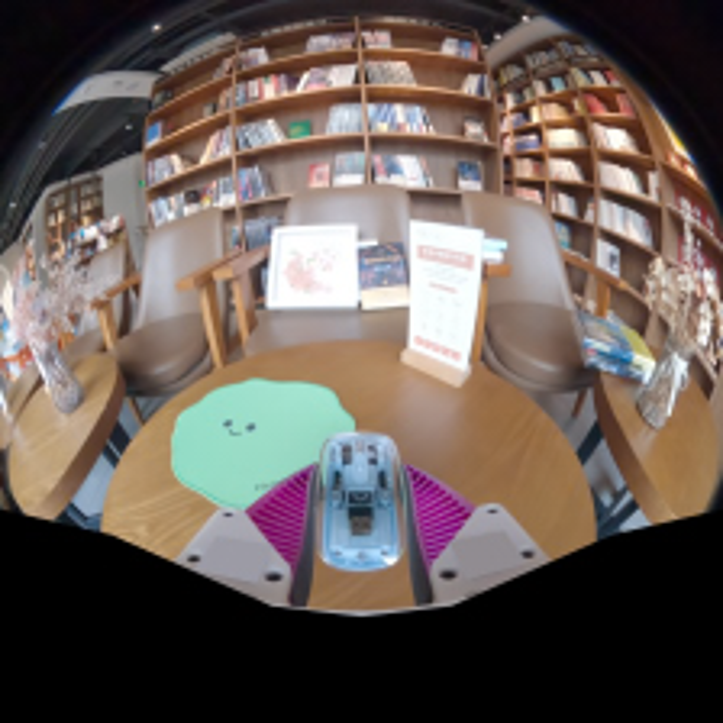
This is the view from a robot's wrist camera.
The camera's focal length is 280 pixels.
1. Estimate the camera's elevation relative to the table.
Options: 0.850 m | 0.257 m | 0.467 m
0.257 m
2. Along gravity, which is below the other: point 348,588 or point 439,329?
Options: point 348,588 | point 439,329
point 348,588
